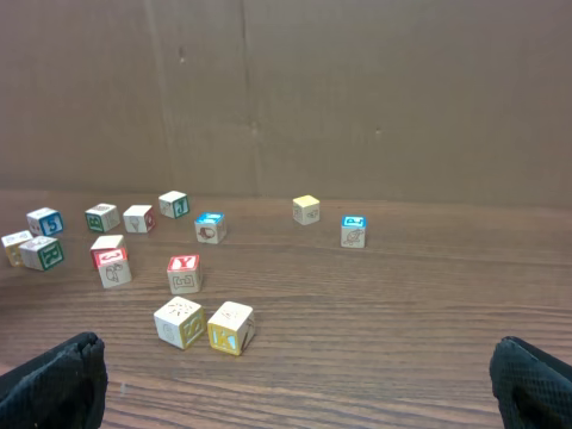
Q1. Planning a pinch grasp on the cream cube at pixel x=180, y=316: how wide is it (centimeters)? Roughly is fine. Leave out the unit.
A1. 4

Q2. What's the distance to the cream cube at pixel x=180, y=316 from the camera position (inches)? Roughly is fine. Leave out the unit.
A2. 13

